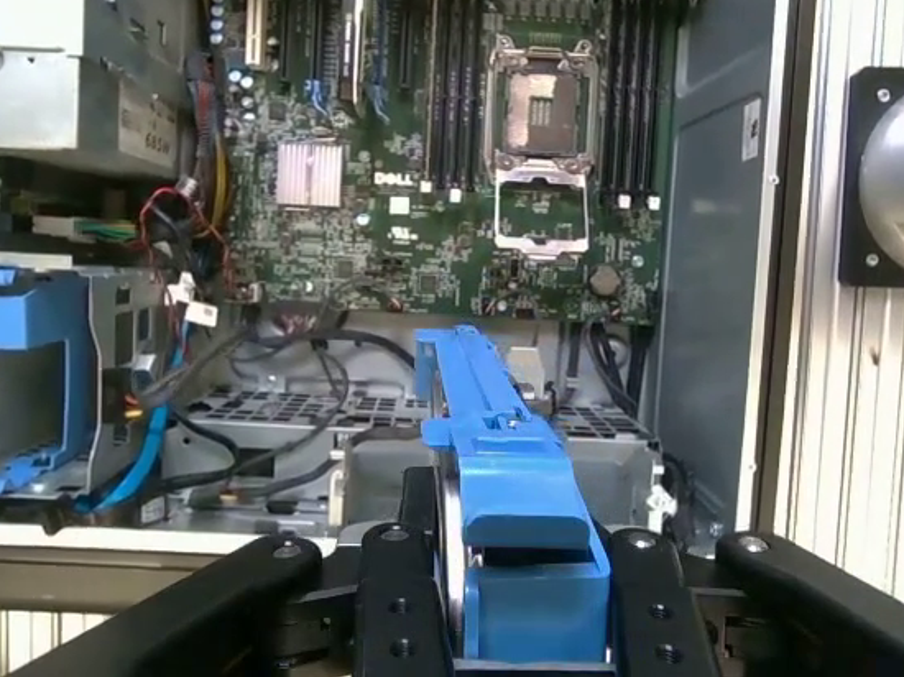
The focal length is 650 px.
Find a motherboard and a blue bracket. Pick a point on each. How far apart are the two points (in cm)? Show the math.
Motherboard: at (449, 68), depth ~ 45.2 cm
Blue bracket: at (536, 610), depth ~ 9.6 cm
Difference across the image ~ 20.7 cm
Depth difference = 45.2 - 9.6 = 35.6 cm
Straight-line distance = sqrt(difference across the image**2 + depth difference**2) = sqrt(20.7**2 + 35.6**2) = 41.2 cm
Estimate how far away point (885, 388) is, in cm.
50.3
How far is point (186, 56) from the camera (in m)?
0.429
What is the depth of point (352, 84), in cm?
38.5
